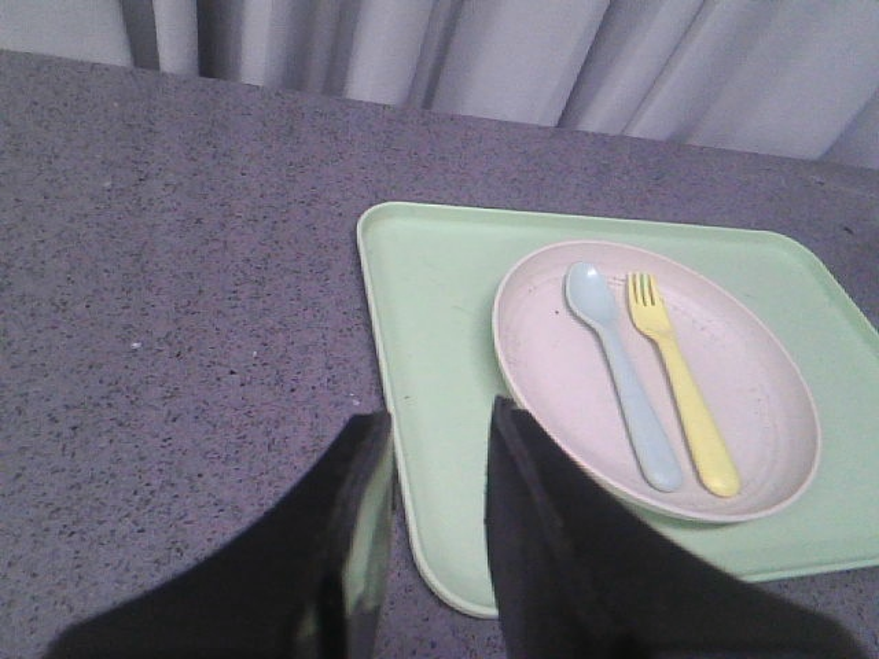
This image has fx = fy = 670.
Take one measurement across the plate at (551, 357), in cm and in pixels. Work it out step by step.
Real span ≈ 19.5 cm
Opposite edges: (518, 262), (794, 499)
Span in pixels = √((794 - 518)² + (499 - 262)²) = 364 px
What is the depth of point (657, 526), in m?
0.343
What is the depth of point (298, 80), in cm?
55.2
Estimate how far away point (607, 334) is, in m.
0.417
